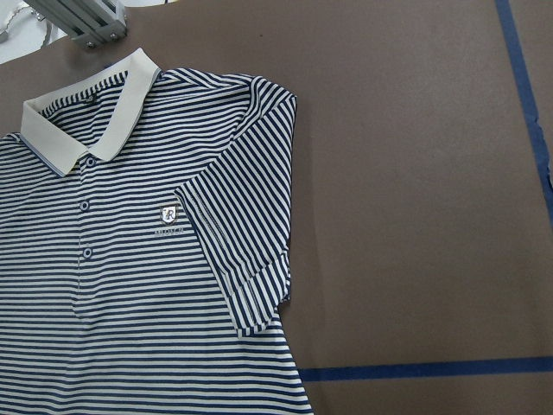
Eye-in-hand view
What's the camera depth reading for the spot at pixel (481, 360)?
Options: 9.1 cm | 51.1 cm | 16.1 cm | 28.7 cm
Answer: 28.7 cm
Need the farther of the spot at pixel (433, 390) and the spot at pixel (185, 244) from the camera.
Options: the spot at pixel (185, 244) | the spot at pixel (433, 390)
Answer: the spot at pixel (185, 244)
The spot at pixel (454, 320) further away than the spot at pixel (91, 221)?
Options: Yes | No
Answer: No
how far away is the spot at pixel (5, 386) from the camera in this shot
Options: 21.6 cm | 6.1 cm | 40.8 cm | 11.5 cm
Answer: 40.8 cm
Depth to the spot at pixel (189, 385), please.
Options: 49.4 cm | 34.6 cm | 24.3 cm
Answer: 34.6 cm
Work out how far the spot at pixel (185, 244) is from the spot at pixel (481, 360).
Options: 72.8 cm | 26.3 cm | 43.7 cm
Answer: 26.3 cm
